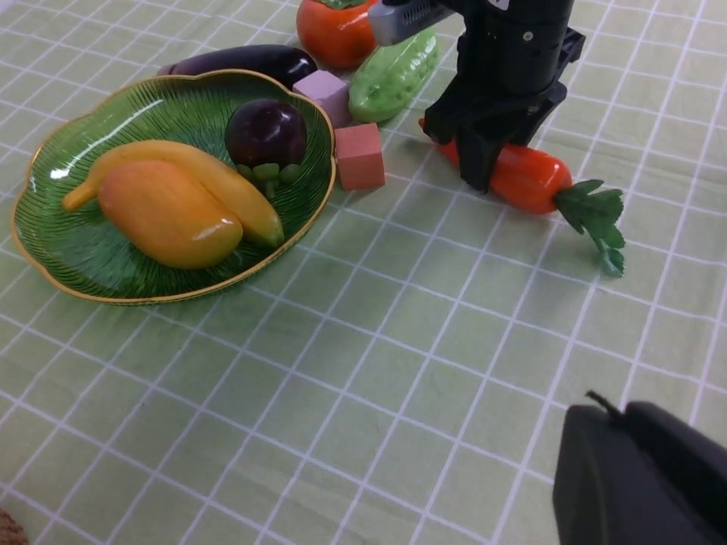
camera proximity the spot at pixel x=32, y=138 vs the spot at pixel x=531, y=123	The spot at pixel x=531, y=123
the red chili pepper located at x=525, y=175 camera range	19 inches
measured depth of the spot at pixel x=547, y=88	18 inches
the spot at pixel x=78, y=26 range from camera	28 inches
